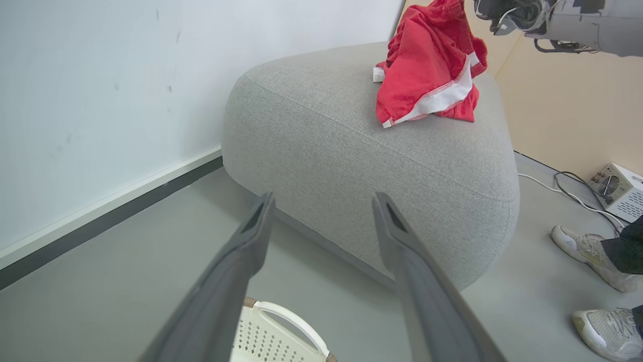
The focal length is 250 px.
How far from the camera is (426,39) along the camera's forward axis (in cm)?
36.6

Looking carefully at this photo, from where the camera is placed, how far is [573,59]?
3.342ft

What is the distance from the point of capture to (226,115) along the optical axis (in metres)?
0.46

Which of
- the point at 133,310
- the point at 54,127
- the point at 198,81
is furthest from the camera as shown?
the point at 198,81

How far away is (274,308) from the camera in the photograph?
31.7cm

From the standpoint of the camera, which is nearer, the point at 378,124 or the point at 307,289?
the point at 378,124

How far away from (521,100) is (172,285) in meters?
1.63

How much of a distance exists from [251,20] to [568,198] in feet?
4.98

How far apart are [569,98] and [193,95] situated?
62.45 inches

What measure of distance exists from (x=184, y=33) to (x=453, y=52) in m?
0.47

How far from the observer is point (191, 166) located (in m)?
0.59

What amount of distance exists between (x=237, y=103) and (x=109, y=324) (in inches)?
17.10

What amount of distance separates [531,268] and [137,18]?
111.6 centimetres

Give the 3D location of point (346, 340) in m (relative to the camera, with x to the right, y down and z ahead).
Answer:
(0.047, 0.288, 0.454)

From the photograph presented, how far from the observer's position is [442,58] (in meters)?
0.38

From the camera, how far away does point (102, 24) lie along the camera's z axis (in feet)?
1.09

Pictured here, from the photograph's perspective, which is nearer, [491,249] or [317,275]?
[491,249]

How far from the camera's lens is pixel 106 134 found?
40.9 centimetres

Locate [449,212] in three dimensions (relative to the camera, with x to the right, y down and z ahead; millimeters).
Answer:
(188, 35, 353)

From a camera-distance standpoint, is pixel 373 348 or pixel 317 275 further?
pixel 317 275

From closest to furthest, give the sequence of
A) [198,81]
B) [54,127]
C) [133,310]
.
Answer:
[54,127]
[133,310]
[198,81]

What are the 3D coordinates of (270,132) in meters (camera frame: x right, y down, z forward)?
(-0.090, -0.100, 0.426)

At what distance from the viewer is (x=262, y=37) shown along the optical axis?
60.5 cm
